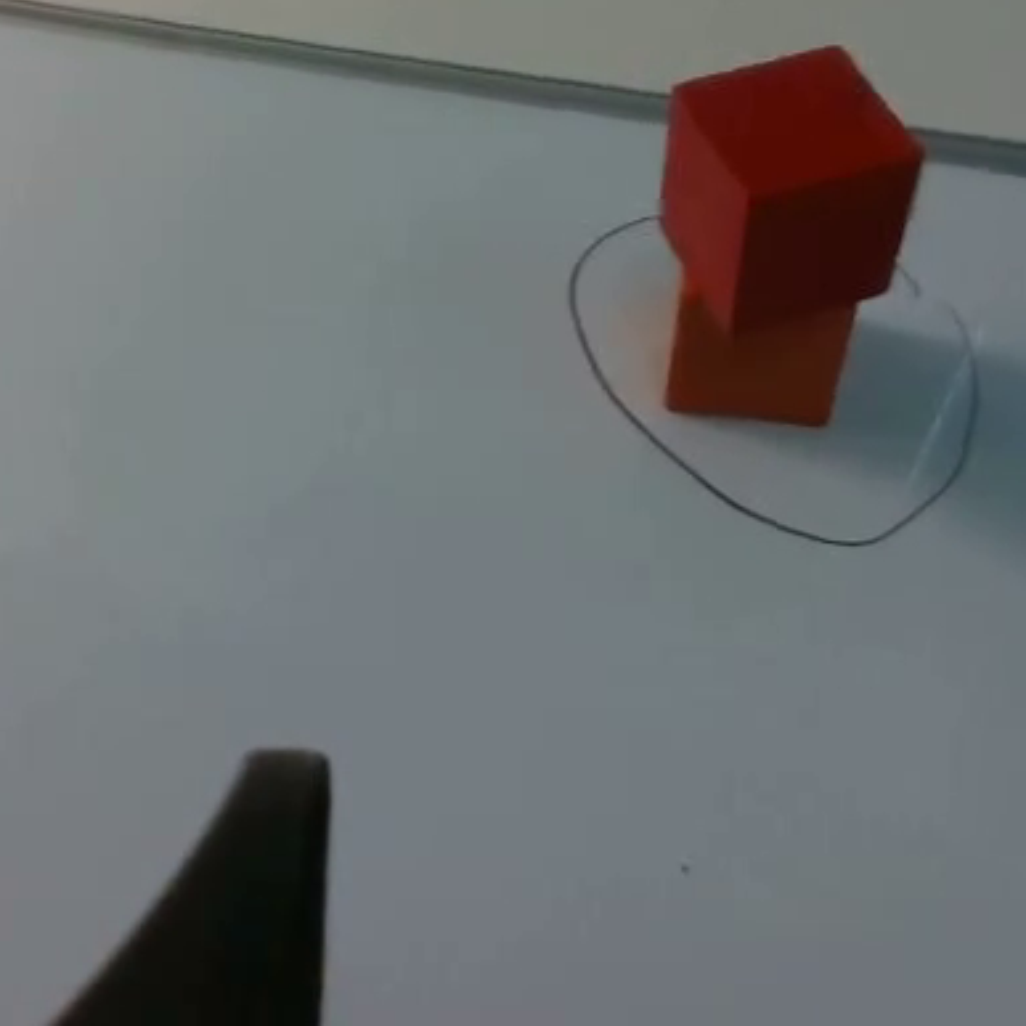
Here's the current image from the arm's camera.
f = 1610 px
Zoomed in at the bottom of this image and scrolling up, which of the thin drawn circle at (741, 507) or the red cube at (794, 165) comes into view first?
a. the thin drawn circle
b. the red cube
a. the thin drawn circle
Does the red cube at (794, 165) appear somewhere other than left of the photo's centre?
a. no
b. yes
b. yes
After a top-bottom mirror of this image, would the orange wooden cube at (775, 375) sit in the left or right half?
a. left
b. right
b. right
